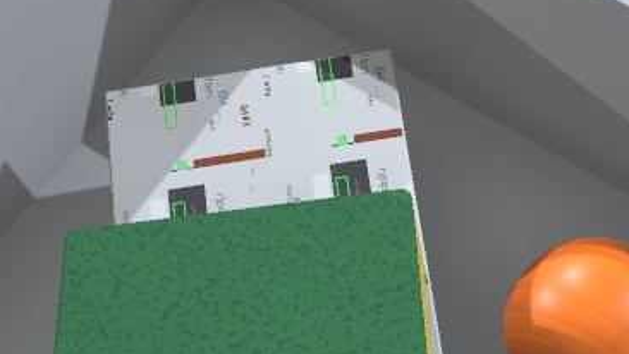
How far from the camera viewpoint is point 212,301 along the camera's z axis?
0.348 meters

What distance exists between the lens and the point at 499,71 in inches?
17.78

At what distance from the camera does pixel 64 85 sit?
1.558ft

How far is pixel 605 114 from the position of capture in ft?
1.402

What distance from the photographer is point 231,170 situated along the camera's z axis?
0.413m

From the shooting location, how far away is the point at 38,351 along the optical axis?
46.7 cm
